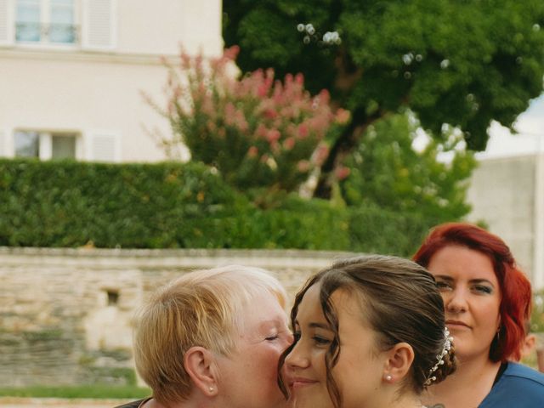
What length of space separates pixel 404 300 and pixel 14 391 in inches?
403

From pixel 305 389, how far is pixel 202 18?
1609 cm

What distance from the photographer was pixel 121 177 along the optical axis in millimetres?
14742

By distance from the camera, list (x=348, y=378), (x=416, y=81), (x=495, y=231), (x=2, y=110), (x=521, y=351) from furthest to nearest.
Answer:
(x=495, y=231) → (x=416, y=81) → (x=2, y=110) → (x=521, y=351) → (x=348, y=378)

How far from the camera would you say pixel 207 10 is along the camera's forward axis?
1809cm

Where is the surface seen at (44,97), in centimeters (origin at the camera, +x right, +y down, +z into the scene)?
(-397, -186, 1775)

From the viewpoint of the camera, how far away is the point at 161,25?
17.9 metres

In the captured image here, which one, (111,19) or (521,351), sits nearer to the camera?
(521,351)

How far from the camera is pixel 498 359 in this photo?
3592 millimetres

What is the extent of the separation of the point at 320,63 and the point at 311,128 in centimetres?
826

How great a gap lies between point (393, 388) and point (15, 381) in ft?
40.5

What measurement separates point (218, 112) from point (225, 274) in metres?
12.2

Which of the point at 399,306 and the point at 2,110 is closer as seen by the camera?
the point at 399,306

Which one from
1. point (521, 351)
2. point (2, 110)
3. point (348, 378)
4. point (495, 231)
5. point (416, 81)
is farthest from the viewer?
point (495, 231)

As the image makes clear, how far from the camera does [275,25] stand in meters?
21.9

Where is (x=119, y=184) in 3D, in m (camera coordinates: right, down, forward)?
(-2.21, -0.28, 14.71)

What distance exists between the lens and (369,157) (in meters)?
33.5

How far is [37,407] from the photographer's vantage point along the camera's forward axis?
10688 mm

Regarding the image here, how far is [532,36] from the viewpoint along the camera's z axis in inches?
841

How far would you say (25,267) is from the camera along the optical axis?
47.3 ft

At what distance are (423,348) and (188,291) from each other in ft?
2.43

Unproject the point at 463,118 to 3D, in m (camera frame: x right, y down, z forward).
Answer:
(4.13, -1.84, 21.88)

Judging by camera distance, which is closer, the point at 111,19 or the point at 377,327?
the point at 377,327
